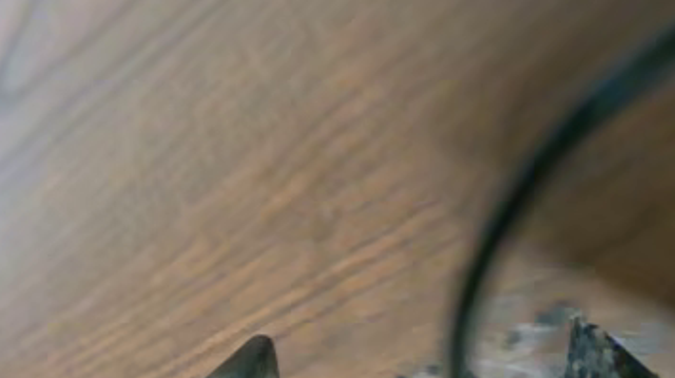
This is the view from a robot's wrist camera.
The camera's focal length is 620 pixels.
Find the depth of pixel x=487, y=257.
Answer:
15.1 centimetres
Where along the depth axis is pixel x=580, y=10, counting from the camera?
Answer:
14.1 centimetres
What's the camera's distance to pixel x=71, y=312?
Answer:
26.0 centimetres
Which sits closer to the camera, pixel x=558, y=158 or pixel x=135, y=171, in this frame?
Answer:
pixel x=558, y=158
what is distance of pixel x=451, y=348 to the camera
Answer:
15.6 centimetres
distance camera pixel x=559, y=278
Answer:
14.0 centimetres
